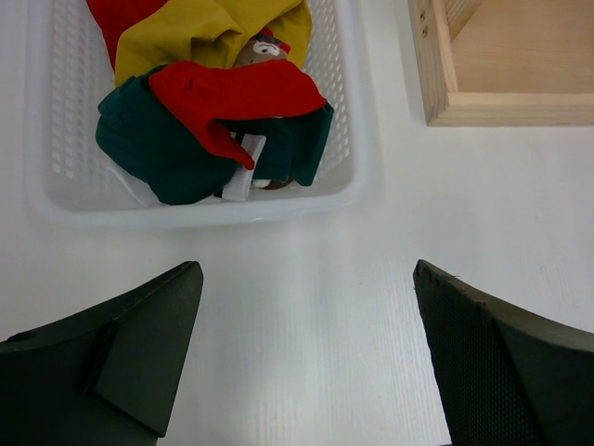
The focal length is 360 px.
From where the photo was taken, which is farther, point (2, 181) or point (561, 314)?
point (561, 314)

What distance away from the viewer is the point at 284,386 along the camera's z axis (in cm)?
35.3

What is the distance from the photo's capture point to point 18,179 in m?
0.363

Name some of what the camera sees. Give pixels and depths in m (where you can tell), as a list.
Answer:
- dark teal sock (159,153): 0.316 m
- mustard yellow sock (214,32): 0.309 m
- white mesh basket (56,111)
- red sock (233,93): 0.279 m

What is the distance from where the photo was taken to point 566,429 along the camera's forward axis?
63 millimetres

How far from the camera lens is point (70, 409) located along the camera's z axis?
7.0 centimetres

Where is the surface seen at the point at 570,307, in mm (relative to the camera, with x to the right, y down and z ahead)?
(303, 94, 405)

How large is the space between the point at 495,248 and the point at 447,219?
0.063 meters

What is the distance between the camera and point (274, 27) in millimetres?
363

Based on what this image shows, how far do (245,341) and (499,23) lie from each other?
1.656ft

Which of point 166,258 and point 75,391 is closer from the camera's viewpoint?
point 75,391

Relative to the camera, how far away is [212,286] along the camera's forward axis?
364 mm

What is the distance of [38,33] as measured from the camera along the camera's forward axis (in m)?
0.289

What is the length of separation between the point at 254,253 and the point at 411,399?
0.217m

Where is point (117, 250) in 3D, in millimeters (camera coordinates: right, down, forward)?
(-185, 27, 361)

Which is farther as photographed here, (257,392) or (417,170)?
(417,170)

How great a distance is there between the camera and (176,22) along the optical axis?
314mm

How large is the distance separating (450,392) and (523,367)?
45 mm
